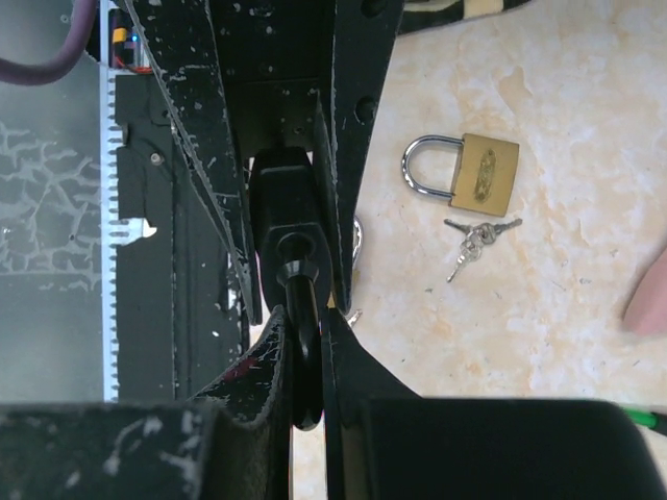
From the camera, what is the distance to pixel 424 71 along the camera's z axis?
0.415 metres

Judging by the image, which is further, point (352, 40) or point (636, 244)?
point (636, 244)

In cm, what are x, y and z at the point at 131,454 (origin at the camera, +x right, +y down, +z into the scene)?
(-1.4, 1.4, 3.1)

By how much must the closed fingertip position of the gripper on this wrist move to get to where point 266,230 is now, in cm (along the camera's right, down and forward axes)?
(-1.7, -2.8, 0.7)

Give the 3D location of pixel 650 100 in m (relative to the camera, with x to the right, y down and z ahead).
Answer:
(0.293, -0.138, 0.417)

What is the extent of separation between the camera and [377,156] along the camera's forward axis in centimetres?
41.6

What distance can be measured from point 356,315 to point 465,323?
101 millimetres

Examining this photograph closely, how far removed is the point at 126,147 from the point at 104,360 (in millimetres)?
197

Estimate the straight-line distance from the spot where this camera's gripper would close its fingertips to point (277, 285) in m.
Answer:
0.017

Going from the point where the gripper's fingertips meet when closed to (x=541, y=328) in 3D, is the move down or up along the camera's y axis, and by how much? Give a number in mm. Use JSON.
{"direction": "down", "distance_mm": 52}

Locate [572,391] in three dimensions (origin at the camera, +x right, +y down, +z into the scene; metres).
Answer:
(0.224, 0.132, 0.420)

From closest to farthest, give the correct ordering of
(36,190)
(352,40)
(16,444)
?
1. (16,444)
2. (352,40)
3. (36,190)

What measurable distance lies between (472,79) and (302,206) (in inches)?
12.71

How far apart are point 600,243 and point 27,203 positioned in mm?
530

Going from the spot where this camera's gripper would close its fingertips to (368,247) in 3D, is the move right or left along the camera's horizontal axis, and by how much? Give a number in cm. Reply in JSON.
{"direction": "right", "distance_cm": 3.8}

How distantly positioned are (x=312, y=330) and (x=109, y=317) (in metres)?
0.354

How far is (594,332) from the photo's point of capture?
42.0 cm

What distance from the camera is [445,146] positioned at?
1.363 ft

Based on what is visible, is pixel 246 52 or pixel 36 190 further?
pixel 36 190

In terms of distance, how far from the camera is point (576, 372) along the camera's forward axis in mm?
420

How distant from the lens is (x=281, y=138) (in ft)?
0.612

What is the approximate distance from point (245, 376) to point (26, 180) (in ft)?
1.390

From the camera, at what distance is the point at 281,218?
0.511ft

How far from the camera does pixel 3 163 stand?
1.330 feet

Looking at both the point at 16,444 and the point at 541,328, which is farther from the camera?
the point at 541,328

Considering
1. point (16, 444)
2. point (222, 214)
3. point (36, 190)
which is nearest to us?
point (16, 444)

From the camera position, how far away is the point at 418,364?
0.419 m
